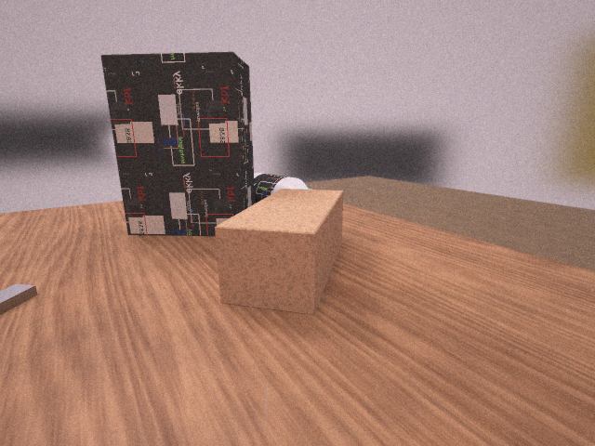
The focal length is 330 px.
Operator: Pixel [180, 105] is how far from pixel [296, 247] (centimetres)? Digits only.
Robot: 19.9
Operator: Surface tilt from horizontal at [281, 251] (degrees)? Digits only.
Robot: 90
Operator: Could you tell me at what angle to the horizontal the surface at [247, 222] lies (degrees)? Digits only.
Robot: 0
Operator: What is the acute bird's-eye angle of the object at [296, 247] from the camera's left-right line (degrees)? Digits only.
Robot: 76
